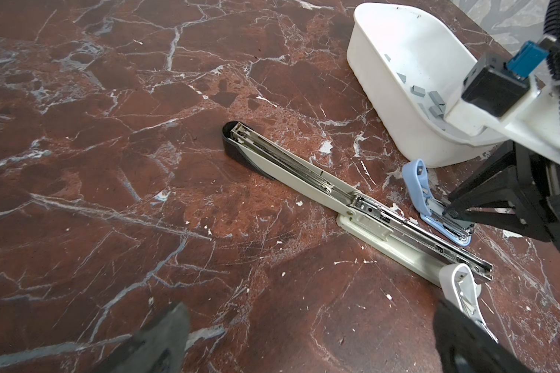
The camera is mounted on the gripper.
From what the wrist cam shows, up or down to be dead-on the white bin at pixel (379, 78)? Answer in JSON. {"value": "up"}
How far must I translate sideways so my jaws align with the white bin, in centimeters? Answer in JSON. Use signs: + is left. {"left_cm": -9.1}
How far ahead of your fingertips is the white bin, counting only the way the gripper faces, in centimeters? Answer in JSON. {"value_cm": 26.9}
